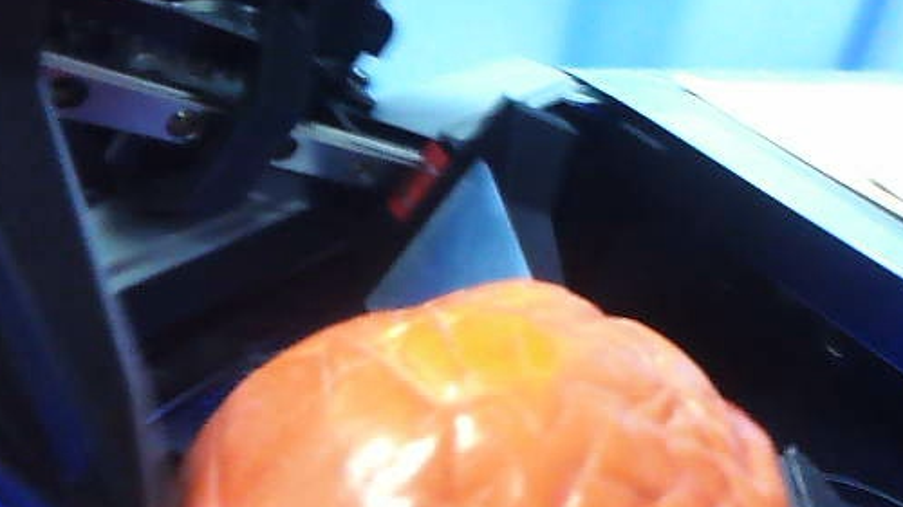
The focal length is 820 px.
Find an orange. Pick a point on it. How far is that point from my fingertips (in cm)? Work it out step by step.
Where the fingertips would meet: at (484, 466), depth: about 9.6 cm
Orange: at (492, 433), depth: about 7.4 cm
Forward = object depth - fingertip depth = 7.4 - 9.6 = -2.2 cm
Right of the fingertips: about 0.3 cm
Down from the fingertips: about -1.1 cm
Distance = sqrt(forward^2 + right^2 + down^2) = sqrt((-2.2)^2 + 0.3^2 + (-1.1)^2) = 2.5 cm
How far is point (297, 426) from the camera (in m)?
0.080
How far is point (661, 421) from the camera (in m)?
0.083
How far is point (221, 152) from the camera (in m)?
0.152
